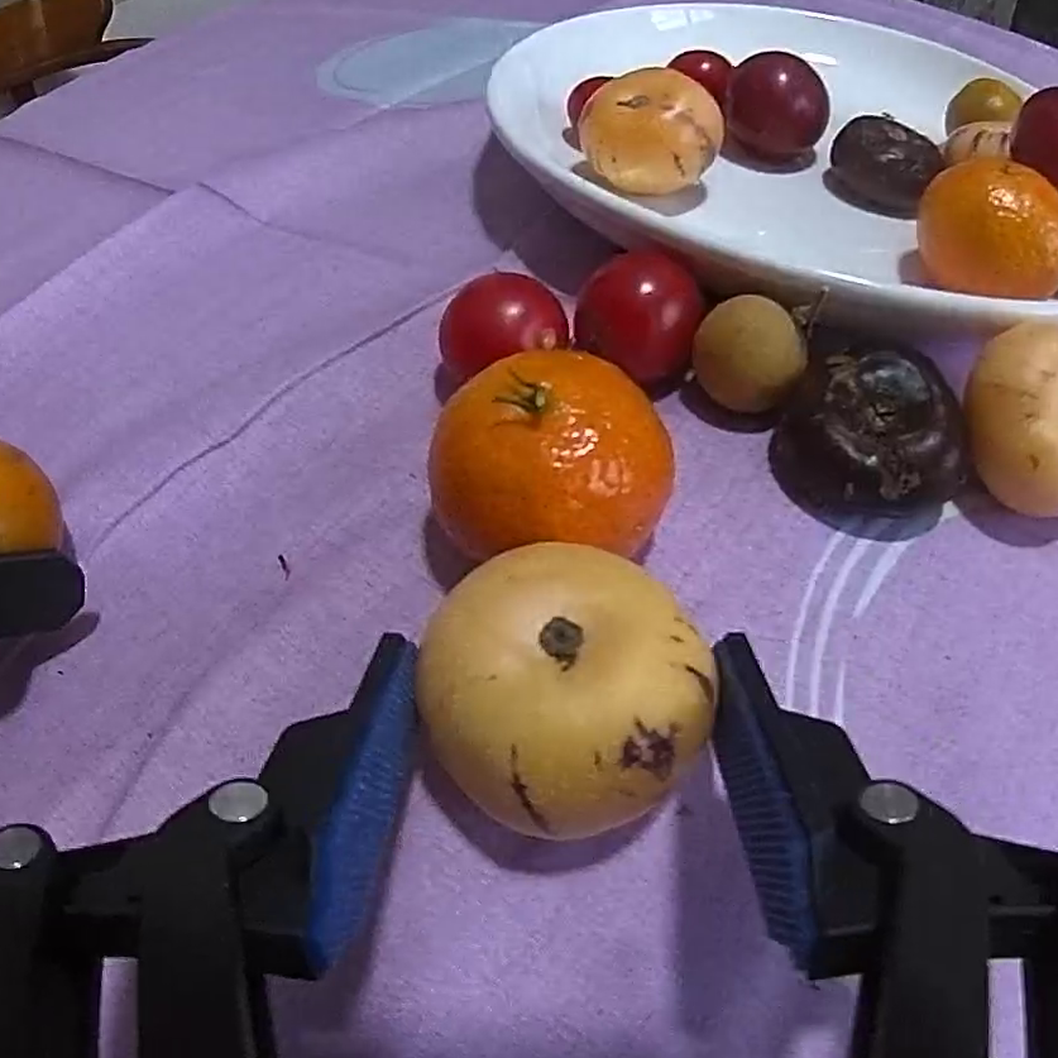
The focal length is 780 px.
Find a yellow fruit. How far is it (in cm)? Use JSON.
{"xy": [569, 689], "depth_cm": 10.2}
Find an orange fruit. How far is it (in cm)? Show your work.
Pixel: (547, 449)
Edges: (429, 457), (672, 451)
Size in pixels = sqrt((672 - 429)^2 + (457 - 451)^2) = 243 px
Physical size: about 4.4 cm
Depth = focal length * physical size / size in pixels = 780 * 4.4 / 243 = 14.1 cm
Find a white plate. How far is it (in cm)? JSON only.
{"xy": [850, 249], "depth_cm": 22.6}
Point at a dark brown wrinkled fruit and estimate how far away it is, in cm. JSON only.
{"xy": [871, 432], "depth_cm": 15.8}
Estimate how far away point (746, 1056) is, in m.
0.093
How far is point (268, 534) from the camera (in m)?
0.164
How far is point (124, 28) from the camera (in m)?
1.044
